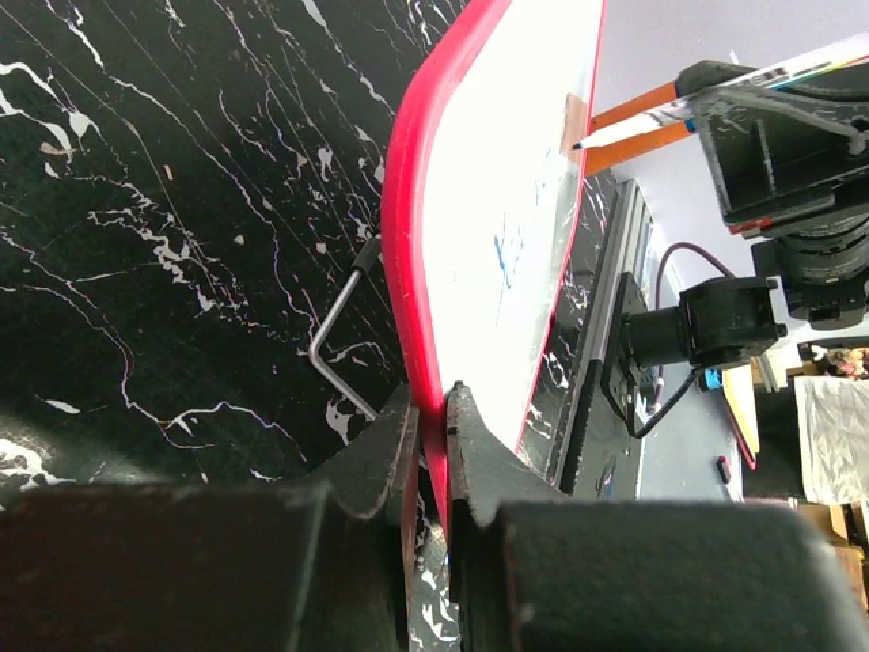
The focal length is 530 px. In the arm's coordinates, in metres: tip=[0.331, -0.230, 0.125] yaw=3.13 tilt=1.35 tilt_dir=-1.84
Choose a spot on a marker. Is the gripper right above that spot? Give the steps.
Marker: pixel (846, 53)
Spot straight below the gripper: (221, 440)
Gap right in the picture ≈ 0.126 m
Gap up in the picture ≈ 0.153 m
Picture right, in the arm's axes = (cos(yaw), sin(yaw)) = (cos(3.13), sin(3.13)) = (-1.000, 0.012)
Picture up, in the arm's axes = (-sin(yaw), cos(yaw)) = (-0.012, -1.000)
Move = gap right × picture right + gap up × picture up = 0.126 × (-1.000, 0.012) + 0.153 × (-0.012, -1.000) = (-0.128, -0.151) m
Goal = tip + move = (0.331, -0.230) + (-0.128, -0.151) = (0.203, -0.381) m
Length of the move = √((-0.128)² + (-0.151)²) = 0.198 m
Lined up (within 0.02 m)? 0.198 ≥ 0.02, so no
